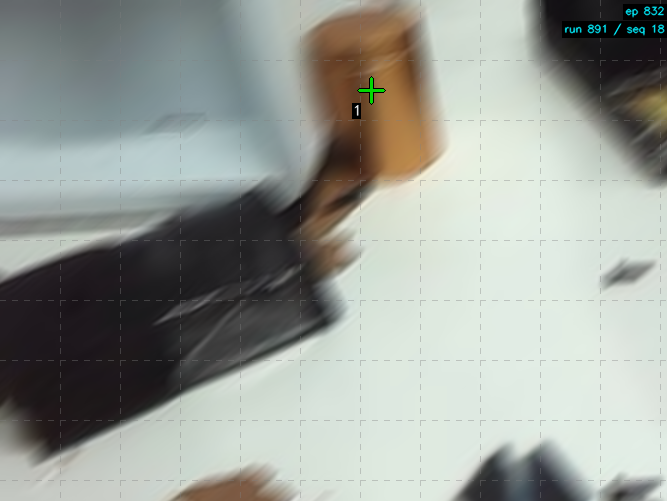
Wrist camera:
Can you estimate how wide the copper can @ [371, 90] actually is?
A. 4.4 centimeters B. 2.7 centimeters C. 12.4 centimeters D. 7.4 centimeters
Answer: A.
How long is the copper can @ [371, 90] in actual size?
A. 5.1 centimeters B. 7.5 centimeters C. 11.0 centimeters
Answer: B.
